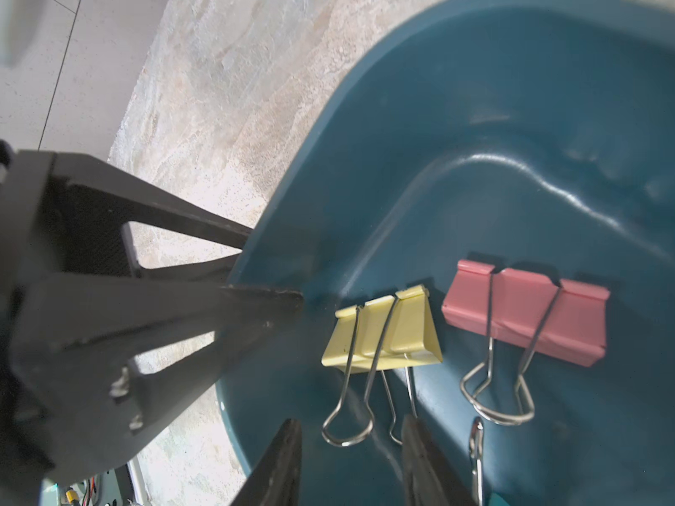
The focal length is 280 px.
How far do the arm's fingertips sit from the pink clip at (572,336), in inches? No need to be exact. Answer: The gap from the gripper tips to the pink clip at (572,336) is around 3 in.
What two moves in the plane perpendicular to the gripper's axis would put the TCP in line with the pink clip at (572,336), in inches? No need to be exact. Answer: The alignment correction needed for the pink clip at (572,336) in the gripper's frame is 3 in to the right and 1 in up.
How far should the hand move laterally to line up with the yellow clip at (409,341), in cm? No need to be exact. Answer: The left-right offset of the yellow clip at (409,341) with respect to the end effector is 2 cm to the right.
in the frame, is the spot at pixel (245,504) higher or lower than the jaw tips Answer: In the frame, the spot at pixel (245,504) appears lower than the jaw tips.
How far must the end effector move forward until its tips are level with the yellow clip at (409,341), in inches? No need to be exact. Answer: The approach depth from the fingertips to the yellow clip at (409,341) is about 1 in.
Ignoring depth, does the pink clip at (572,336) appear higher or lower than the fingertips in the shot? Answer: The pink clip at (572,336) is higher in the shot.
